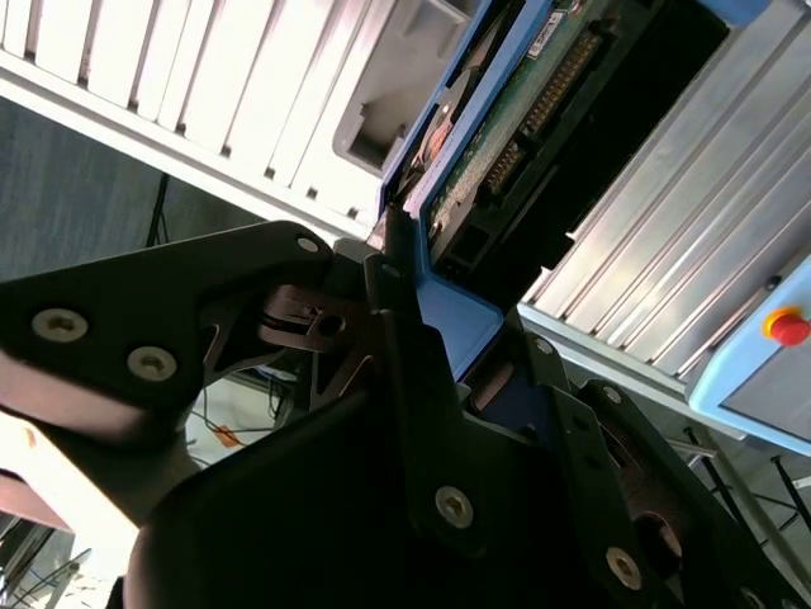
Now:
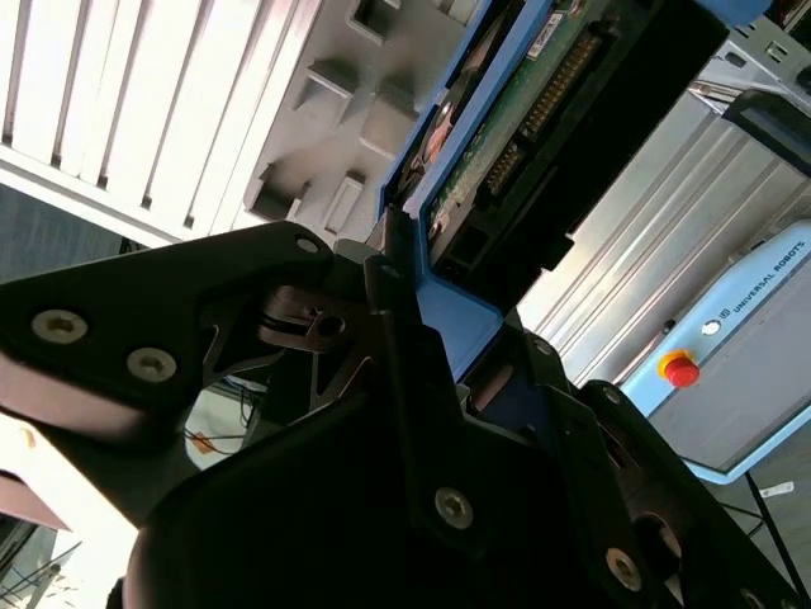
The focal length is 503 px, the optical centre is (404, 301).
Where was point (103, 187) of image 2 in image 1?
[181, 133]
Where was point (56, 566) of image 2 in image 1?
[75, 565]
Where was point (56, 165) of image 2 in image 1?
[133, 109]
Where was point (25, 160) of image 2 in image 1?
[101, 104]
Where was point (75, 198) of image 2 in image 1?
[152, 146]
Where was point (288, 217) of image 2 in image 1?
[387, 159]
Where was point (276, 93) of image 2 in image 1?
[376, 26]
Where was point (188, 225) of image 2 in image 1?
[268, 176]
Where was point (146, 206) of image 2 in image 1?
[225, 154]
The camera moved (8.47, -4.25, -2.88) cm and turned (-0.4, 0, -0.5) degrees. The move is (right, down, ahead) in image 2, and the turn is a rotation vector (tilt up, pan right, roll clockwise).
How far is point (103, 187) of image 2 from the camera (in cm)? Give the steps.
Same point in image 1: (181, 133)
Lens distortion: small
With the camera's turn undone = (181, 133) rotated by (0.4, 0, 0.5) degrees = (182, 127)
Shift in x = 182 - 103 = 79 px
Pixels from centre = 182 - 404 = -222 px
Depth = (focal length * move right - pixels from centre * move ahead) / shift = (503 * 8.47 - (-222) * (-2.88)) / 79 = (4260.41 - 639.36) / 79 = 3621.05 / 79 = 45.8 cm
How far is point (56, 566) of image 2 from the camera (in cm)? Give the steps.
Same point in image 1: (75, 565)
Lens distortion: small
With the camera's turn undone = (75, 565) rotated by (0.4, 0, 0.5) degrees = (74, 558)
Shift in x = 74 - 56 = 18 px
Pixels from centre = 74 - 404 = -330 px
Depth = (focal length * move right - pixels from centre * move ahead) / shift = (503 * 8.47 - (-330) * (-2.88)) / 18 = (4260.41 - 950.4) / 18 = 3310.01 / 18 = 183.9 cm
